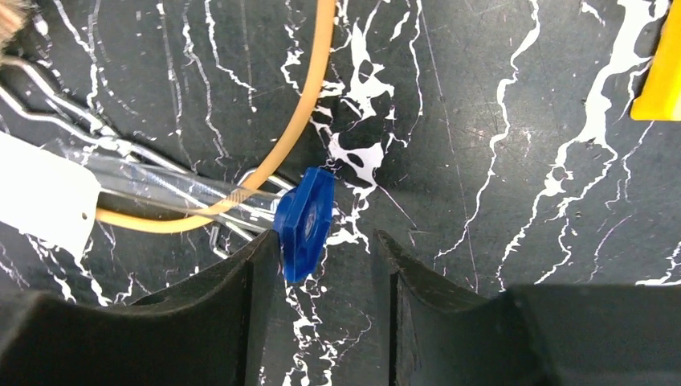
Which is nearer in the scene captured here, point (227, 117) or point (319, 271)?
point (227, 117)

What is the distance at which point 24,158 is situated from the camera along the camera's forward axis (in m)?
0.21

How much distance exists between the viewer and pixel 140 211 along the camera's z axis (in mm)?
221

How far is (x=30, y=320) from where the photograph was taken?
1.31 inches

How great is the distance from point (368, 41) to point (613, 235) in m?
0.15

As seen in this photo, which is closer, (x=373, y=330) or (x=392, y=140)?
(x=392, y=140)

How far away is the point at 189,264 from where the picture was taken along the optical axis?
0.785 feet

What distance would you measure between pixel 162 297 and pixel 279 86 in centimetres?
11.4

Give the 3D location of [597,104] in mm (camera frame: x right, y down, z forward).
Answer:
(105, -38, 141)

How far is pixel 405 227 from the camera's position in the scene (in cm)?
19.0

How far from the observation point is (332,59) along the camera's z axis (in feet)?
0.50

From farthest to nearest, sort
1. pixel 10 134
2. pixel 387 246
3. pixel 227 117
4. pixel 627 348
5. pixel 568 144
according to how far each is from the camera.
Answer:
pixel 10 134, pixel 227 117, pixel 568 144, pixel 387 246, pixel 627 348

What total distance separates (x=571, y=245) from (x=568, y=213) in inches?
0.79

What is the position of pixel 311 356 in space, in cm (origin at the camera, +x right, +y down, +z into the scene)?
(-2.2, 12.2, 26.5)

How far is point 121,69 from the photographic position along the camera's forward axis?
175 millimetres

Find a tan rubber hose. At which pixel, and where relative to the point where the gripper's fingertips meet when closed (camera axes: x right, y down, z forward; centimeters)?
(309, 88), offset (-0.6, -6.6, 0.7)

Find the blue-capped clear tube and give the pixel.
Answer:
(304,221)

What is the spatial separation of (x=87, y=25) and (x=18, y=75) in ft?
0.20

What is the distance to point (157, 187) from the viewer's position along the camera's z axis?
207 millimetres
